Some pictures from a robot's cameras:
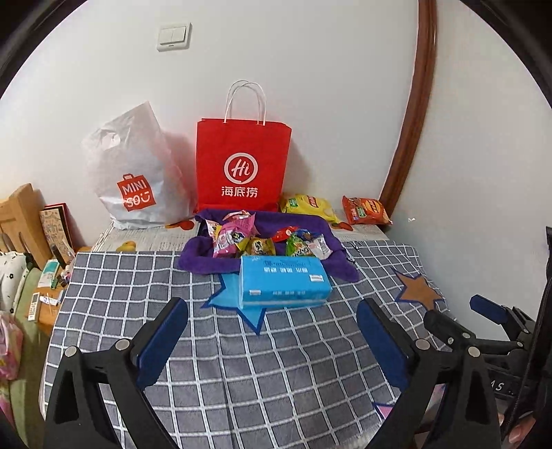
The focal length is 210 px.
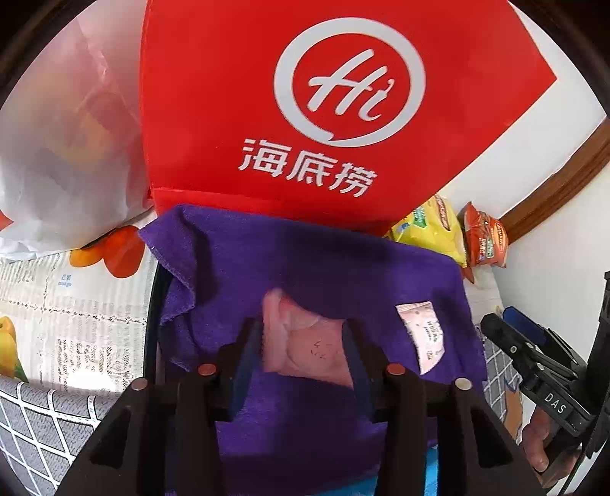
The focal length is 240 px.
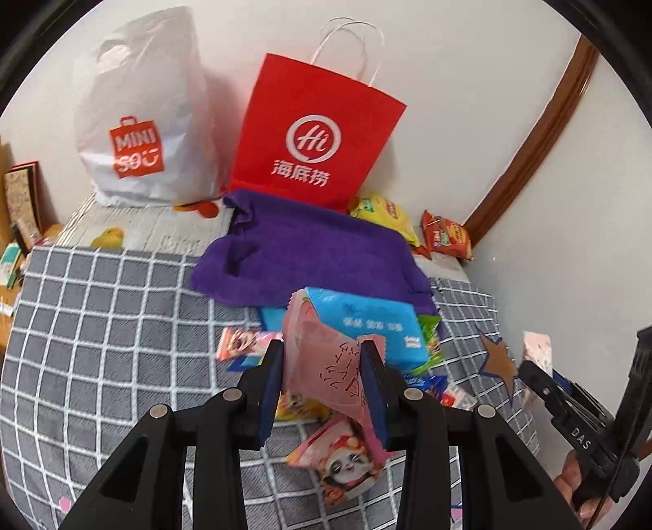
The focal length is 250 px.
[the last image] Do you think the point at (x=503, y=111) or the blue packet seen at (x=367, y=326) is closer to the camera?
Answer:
blue packet seen at (x=367, y=326)
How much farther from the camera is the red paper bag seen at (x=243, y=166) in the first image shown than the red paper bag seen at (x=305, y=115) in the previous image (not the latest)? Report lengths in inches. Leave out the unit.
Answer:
15.5
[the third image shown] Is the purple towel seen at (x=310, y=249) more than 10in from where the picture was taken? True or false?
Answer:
true
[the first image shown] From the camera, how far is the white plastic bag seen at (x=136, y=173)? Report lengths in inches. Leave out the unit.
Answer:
15.7
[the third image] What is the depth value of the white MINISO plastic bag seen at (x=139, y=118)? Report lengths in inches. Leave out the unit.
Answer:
8.2
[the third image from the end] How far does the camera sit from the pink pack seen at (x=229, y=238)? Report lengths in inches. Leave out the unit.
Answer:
16.0
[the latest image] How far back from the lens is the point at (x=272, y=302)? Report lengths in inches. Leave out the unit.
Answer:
11.5
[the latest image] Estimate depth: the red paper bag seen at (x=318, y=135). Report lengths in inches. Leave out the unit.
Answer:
13.4
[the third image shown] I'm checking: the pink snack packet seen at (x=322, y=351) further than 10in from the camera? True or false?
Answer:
false
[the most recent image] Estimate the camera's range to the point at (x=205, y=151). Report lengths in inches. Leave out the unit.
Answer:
12.5
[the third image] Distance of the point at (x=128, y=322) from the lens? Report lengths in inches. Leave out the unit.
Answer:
8.4
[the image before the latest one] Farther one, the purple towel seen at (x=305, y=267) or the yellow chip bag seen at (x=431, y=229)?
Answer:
yellow chip bag
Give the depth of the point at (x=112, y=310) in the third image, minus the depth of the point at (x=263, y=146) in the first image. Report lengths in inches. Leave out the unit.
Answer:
-10.6
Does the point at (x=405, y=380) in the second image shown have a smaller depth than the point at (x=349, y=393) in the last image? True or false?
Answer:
true
